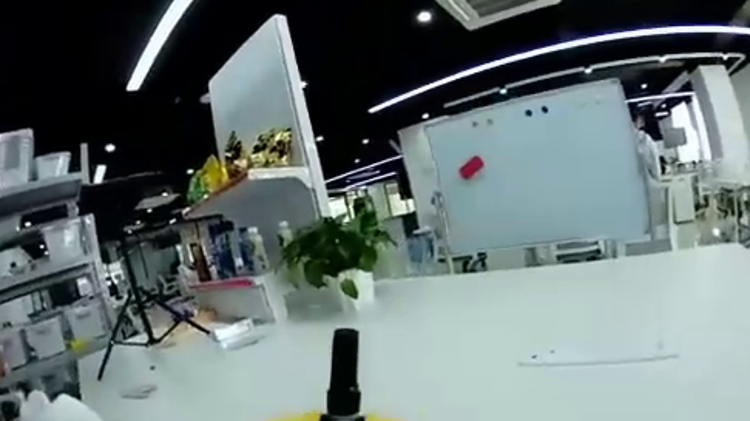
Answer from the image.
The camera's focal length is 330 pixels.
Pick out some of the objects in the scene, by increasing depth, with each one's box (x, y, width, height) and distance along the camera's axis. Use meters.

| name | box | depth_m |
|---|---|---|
| green potted plant | [282, 199, 112, 109] | 0.939 |
| whiteboard | [427, 80, 223, 174] | 0.994 |
| plastic bottle | [247, 227, 22, 47] | 1.178 |
| white display shelf | [184, 167, 128, 54] | 1.235 |
| white plastic bin | [66, 302, 40, 39] | 1.656 |

